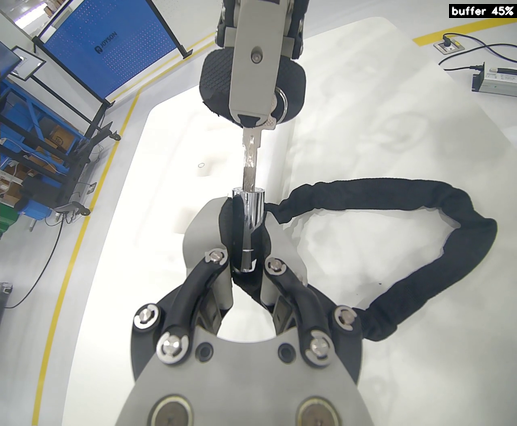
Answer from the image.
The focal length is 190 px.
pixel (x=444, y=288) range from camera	0.146 m
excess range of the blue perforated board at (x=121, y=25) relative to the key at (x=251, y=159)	1.989 m
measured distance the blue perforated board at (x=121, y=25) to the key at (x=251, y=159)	3.384 m
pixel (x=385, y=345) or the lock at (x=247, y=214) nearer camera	the lock at (x=247, y=214)
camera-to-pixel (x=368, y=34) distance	0.340 m
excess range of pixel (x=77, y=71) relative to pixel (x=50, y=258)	0.794 m
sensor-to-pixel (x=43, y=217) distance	2.172 m
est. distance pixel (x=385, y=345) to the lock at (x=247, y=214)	0.163 m
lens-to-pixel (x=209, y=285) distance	0.077 m
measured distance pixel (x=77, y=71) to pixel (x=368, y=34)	3.852 m
